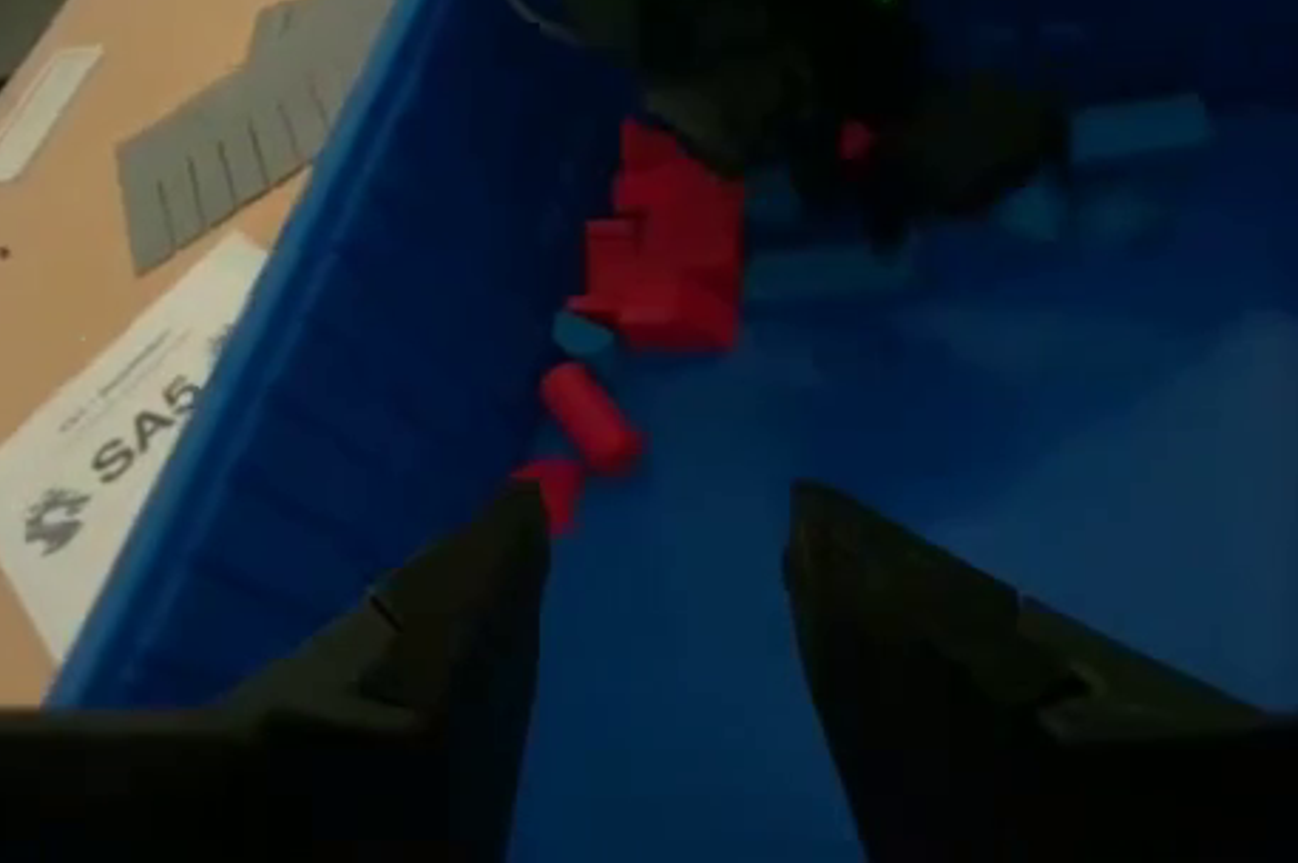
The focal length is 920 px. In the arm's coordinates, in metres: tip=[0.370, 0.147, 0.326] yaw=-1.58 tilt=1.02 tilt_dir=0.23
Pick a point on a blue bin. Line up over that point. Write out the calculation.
Blue bin: pixel (362, 413)
Going straight down, the gripper lands: below the picture
Error right in the picture: about -0.176 m
Error up in the picture: about 0.155 m
Picture right, in the arm's axes = (cos(yaw), sin(yaw)) = (cos(-1.58), sin(-1.58)) = (-0.009, -1.000)
Picture up, in the arm's axes = (-sin(yaw), cos(yaw)) = (1.000, -0.009)
Move = error right * picture right + error up * picture up = -0.176 * (-0.009, -1.000) + 0.155 * (1.000, -0.009) = (0.157, 0.175) m
New position = tip + move = (0.370, 0.147) + (0.157, 0.175) = (0.527, 0.322) m
Distance to move = sqrt(0.157^2 + 0.175^2) = 0.235 m
Lined up to begin with (within 0.02 m)? 0.235 >= 0.02, so no
